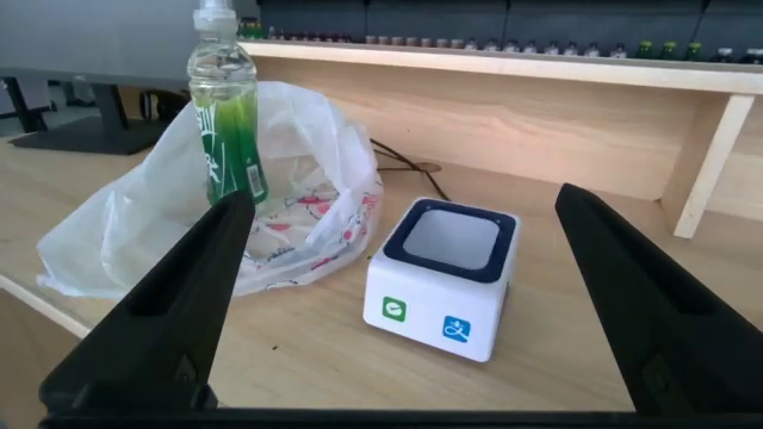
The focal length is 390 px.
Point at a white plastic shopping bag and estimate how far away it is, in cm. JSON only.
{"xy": [312, 179], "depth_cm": 54.5}
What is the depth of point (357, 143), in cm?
46.1
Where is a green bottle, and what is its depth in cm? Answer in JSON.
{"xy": [227, 113], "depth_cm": 40.8}
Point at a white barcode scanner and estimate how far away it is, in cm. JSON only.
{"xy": [444, 277], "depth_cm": 27.4}
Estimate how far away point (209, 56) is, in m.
0.390
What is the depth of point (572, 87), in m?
0.523
